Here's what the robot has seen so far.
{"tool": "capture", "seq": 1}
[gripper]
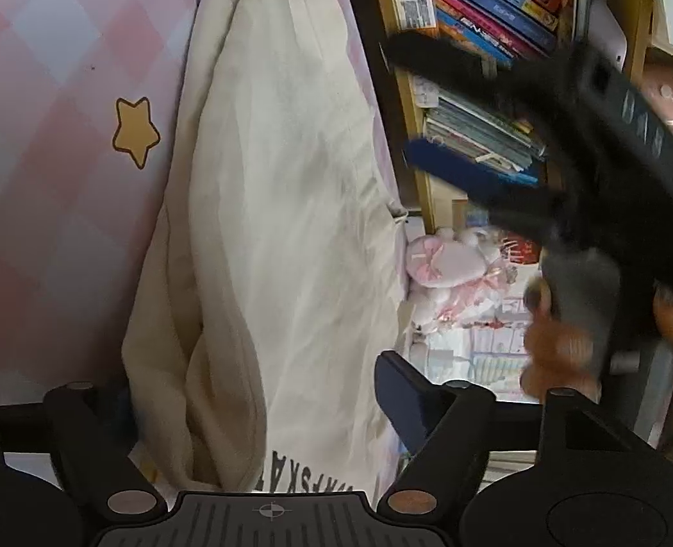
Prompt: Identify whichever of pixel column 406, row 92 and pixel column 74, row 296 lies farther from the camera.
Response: pixel column 406, row 92

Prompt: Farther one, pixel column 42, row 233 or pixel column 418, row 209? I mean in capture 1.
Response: pixel column 418, row 209

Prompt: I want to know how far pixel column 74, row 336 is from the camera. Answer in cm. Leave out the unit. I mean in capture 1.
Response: 12.4

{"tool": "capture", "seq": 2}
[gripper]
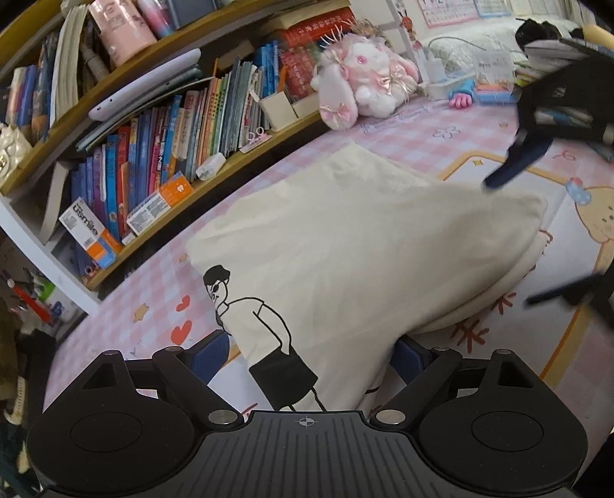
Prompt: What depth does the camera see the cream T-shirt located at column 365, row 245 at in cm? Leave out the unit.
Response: 23.2

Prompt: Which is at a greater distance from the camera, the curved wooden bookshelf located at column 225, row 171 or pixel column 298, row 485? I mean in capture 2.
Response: curved wooden bookshelf located at column 225, row 171

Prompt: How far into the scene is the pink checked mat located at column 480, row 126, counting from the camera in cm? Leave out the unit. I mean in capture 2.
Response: 33.0

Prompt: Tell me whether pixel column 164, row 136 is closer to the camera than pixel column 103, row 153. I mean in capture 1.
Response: no

